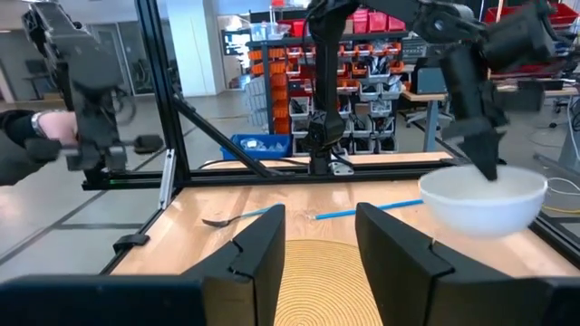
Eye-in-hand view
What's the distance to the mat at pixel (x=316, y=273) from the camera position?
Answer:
44.8 centimeters
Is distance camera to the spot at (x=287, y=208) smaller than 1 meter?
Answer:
Yes
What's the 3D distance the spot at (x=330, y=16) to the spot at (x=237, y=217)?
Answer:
44.5 centimeters
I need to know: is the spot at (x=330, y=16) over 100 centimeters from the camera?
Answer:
No
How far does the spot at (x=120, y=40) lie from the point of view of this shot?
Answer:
505.9 centimeters
